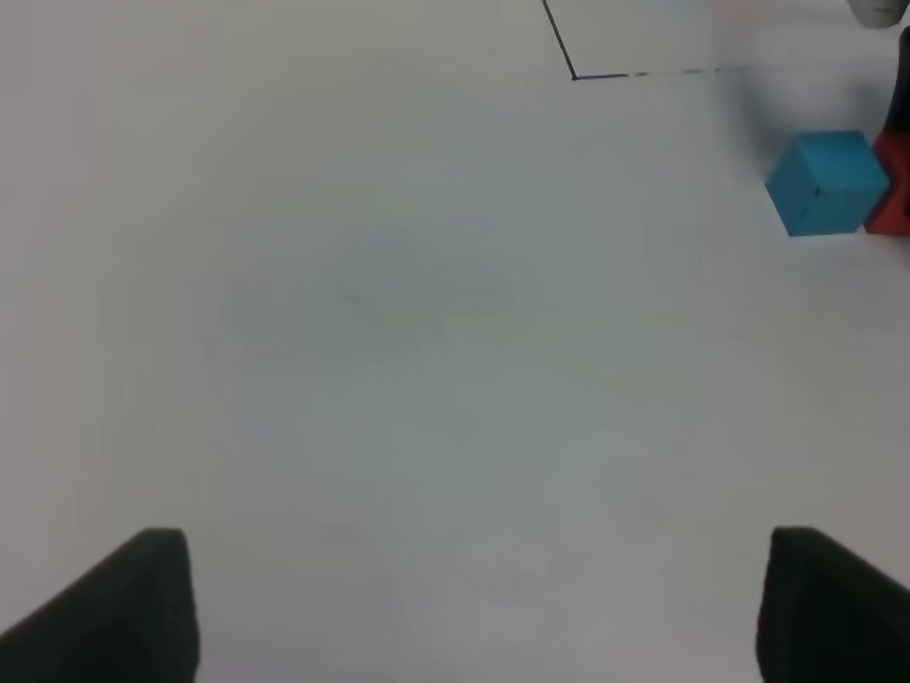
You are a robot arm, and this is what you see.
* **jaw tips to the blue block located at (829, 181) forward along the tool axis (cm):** 30
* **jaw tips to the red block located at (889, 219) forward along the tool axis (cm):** 31
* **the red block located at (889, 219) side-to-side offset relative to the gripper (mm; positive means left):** -206
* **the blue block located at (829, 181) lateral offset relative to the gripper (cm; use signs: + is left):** -17
